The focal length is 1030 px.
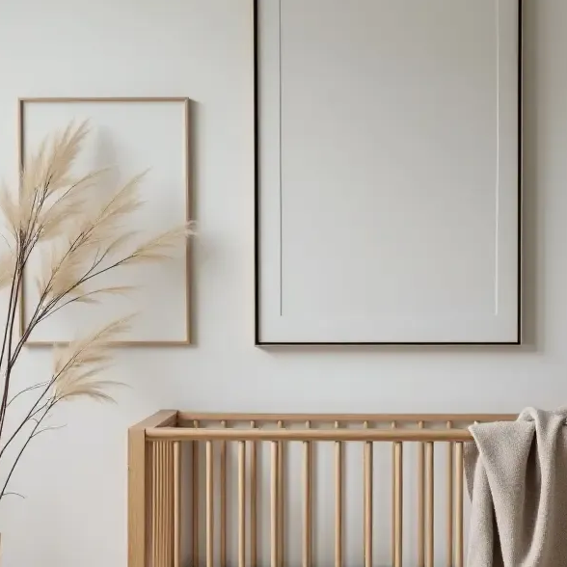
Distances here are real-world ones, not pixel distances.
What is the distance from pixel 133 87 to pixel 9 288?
59 cm

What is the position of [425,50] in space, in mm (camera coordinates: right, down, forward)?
(348, -569, 2586)

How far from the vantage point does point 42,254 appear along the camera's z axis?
2533 millimetres

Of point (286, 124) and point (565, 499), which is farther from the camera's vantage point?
point (286, 124)

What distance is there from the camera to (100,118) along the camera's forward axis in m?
2.58

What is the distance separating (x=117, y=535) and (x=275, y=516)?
0.75m

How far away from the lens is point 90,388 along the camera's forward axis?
2399mm

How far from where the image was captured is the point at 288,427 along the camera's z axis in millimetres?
2605

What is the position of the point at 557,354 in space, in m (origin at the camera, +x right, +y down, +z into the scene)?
(0.68, 0.18, 2.57)

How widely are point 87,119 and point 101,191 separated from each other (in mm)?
182

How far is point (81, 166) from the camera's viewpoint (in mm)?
2571

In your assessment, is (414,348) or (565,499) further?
(414,348)

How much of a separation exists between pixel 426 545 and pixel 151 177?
1.15 m

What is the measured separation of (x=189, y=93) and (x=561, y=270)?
1.02 m

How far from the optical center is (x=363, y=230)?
257cm

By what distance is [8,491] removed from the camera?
254 cm

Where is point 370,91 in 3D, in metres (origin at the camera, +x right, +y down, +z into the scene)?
(0.21, -0.47, 2.58)

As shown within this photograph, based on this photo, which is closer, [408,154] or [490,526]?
[490,526]

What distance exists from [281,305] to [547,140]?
2.54ft

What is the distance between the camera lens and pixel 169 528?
2.35m

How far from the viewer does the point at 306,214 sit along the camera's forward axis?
2.57 metres
